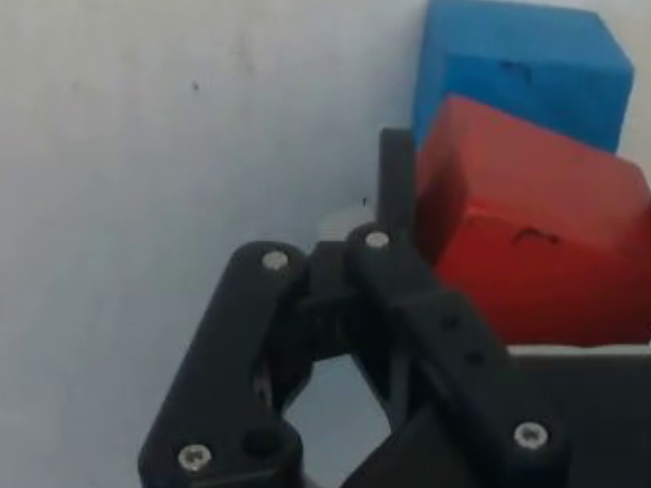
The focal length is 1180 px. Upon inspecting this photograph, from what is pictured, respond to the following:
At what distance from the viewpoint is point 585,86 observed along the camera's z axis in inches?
11.87

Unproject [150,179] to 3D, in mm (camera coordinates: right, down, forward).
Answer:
(-53, -19, 368)

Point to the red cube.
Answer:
(545, 245)

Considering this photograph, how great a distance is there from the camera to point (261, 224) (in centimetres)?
37.6

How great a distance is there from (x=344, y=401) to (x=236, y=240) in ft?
0.236

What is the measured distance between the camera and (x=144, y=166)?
0.366 metres

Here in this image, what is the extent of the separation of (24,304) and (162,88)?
88 mm

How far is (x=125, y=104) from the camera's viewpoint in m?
0.357

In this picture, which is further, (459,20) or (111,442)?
(111,442)

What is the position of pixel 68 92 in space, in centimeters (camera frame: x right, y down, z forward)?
(-7.4, -4.3, 35.5)

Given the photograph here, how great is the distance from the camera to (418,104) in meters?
0.343

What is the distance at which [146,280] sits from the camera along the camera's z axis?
385 millimetres

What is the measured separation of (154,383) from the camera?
0.403 m

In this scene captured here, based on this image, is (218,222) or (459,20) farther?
(218,222)

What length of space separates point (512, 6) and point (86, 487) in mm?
224

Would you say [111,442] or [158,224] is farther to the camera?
[111,442]

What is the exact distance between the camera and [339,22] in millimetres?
346

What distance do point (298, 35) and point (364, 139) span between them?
0.037 meters
